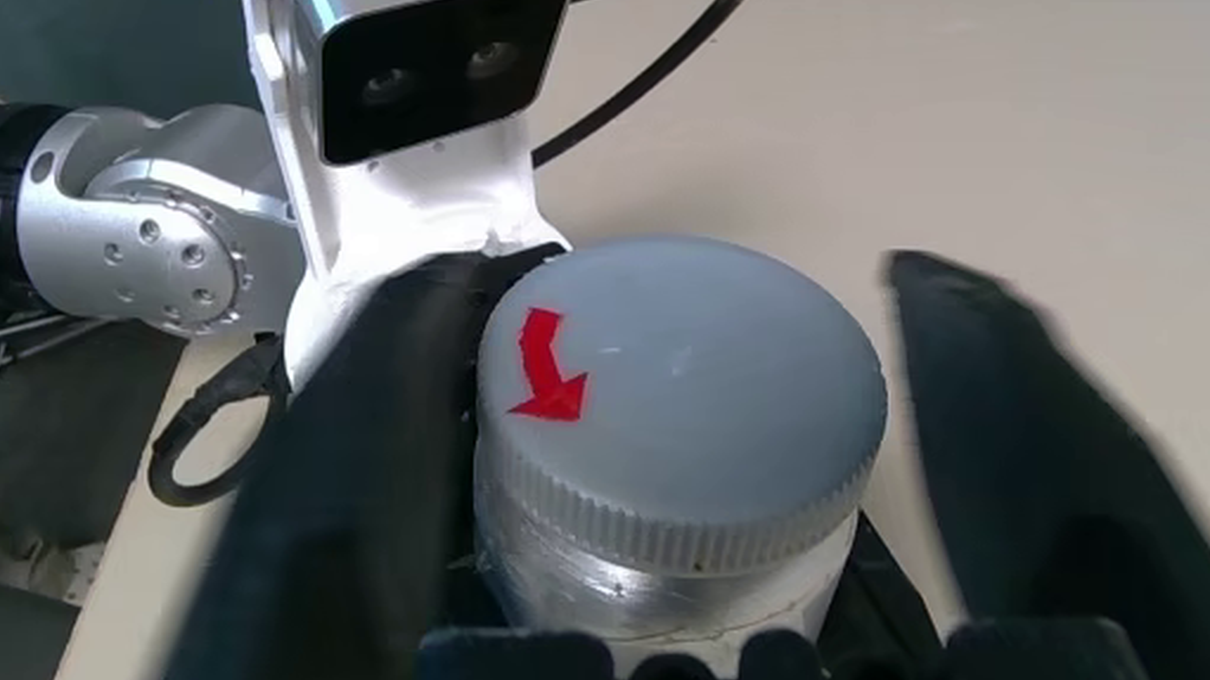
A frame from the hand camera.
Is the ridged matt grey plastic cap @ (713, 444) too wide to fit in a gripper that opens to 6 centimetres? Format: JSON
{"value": false}
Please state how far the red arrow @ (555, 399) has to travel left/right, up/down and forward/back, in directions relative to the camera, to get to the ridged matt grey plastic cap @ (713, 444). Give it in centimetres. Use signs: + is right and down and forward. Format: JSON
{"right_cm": 1.7, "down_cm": 0.4, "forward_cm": -0.4}
